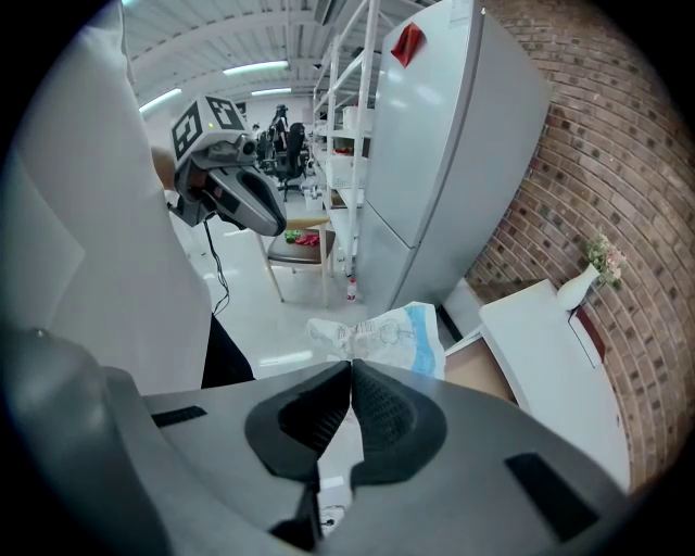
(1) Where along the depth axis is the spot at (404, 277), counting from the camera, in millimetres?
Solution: 765
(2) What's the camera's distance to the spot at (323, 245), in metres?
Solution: 0.857
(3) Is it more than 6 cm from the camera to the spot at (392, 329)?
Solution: Yes.
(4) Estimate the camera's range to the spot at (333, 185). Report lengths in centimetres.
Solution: 123.8
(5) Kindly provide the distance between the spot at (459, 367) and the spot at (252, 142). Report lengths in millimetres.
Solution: 822
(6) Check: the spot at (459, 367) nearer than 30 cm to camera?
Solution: No.
